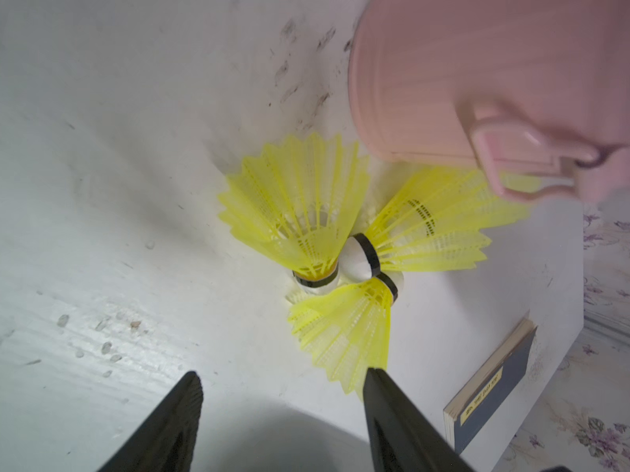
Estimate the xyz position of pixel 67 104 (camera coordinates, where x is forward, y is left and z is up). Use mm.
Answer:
(84, 87, 44)

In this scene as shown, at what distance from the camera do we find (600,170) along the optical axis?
0.283 feet

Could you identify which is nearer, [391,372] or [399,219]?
[399,219]

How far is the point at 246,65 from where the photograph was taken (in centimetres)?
11.3

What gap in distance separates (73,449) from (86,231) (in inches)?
4.11

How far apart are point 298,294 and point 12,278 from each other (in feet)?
0.429

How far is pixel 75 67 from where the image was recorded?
0.270 ft

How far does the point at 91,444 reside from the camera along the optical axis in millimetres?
121

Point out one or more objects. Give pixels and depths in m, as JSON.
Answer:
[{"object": "navy book", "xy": [493, 388], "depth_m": 0.408}]

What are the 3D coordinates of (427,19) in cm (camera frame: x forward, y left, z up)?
(10.8, -4.3, 8.0)

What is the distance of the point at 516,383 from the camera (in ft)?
1.549

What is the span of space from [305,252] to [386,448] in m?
0.077

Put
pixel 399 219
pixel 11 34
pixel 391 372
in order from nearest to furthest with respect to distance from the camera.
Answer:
pixel 11 34, pixel 399 219, pixel 391 372

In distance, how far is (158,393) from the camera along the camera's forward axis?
0.134 m

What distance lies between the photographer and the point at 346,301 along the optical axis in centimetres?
16.8

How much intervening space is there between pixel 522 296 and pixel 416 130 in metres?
0.363

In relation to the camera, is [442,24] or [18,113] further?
[442,24]

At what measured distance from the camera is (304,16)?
12.2cm
